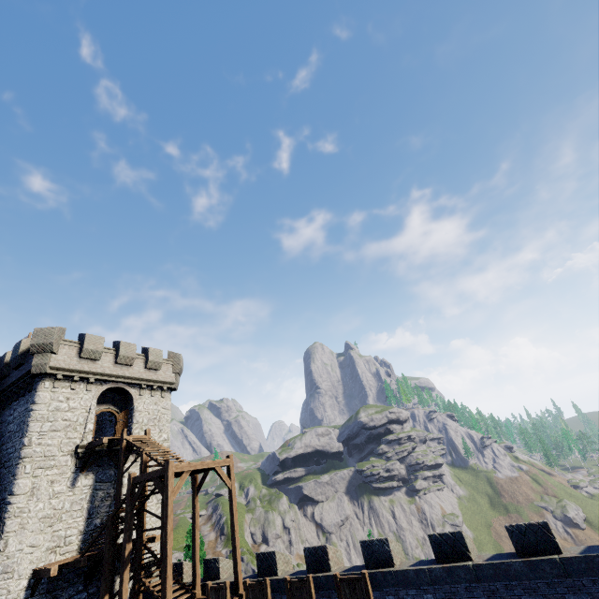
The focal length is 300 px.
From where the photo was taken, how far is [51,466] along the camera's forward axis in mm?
18234

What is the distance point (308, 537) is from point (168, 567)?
80.4 metres

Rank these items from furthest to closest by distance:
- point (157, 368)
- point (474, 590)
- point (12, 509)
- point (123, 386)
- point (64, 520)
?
point (157, 368), point (123, 386), point (64, 520), point (12, 509), point (474, 590)

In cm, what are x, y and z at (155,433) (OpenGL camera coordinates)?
(-1171, -1094, -2441)

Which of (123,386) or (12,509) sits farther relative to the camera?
(123,386)

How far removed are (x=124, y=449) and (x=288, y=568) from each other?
490 inches

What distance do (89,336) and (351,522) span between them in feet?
275

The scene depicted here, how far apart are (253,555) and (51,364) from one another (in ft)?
184

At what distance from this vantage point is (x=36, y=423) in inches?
731

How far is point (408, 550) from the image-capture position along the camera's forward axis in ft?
234

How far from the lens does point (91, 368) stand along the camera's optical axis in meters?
22.0

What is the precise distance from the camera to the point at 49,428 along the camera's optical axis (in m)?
18.9

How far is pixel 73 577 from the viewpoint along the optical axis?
55.2 feet

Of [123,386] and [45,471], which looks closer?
[45,471]

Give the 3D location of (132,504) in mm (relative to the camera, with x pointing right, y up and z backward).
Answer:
(-8093, -9951, -14508)

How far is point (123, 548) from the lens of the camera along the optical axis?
1375 cm

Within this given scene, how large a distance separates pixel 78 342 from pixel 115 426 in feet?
23.7

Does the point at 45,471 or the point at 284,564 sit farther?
the point at 45,471

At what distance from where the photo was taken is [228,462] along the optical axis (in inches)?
657

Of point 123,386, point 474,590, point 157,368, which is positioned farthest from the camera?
point 157,368

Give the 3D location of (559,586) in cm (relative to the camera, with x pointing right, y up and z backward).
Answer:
(822, -908, -948)

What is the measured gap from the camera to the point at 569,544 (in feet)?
229

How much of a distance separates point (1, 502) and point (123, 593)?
10087 millimetres
